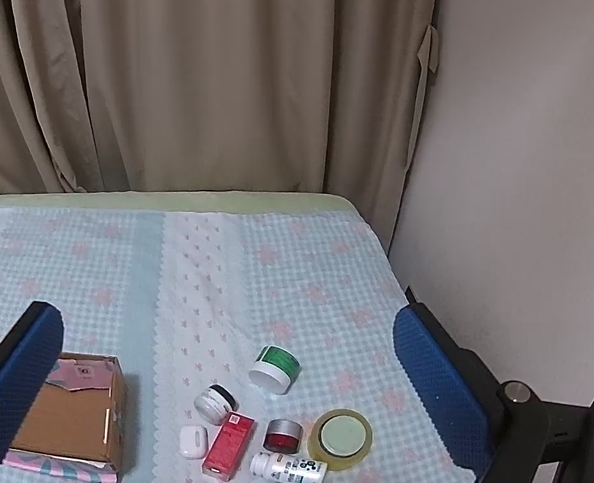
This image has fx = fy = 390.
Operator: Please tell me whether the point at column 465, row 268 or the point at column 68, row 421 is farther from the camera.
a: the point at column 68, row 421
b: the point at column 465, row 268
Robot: b
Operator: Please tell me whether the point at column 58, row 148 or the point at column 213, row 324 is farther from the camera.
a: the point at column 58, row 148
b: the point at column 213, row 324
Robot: a
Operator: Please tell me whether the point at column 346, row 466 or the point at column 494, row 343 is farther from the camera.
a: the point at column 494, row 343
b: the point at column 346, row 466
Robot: a
